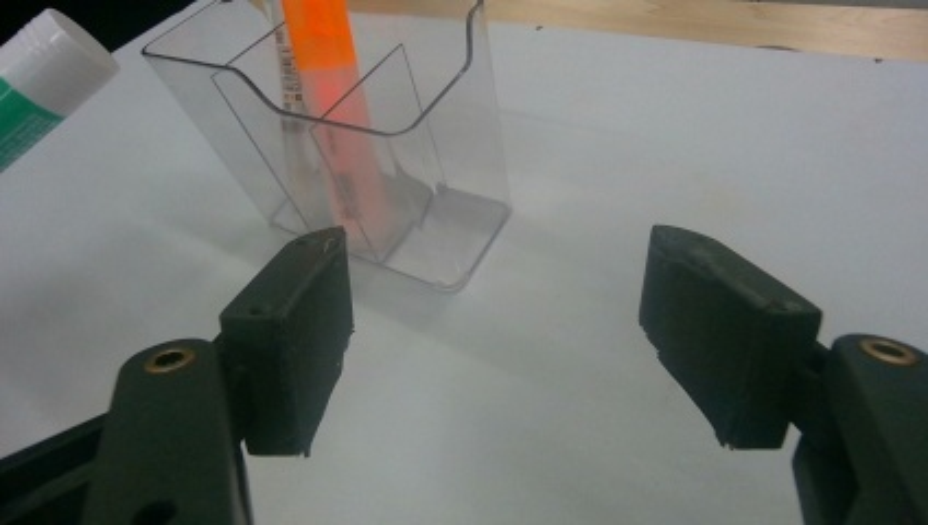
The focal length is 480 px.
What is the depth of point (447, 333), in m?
0.20
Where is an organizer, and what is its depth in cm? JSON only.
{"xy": [381, 165], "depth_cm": 15.7}
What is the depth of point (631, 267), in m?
0.20
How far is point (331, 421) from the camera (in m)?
0.18
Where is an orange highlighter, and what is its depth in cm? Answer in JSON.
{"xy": [327, 38], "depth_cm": 18.5}
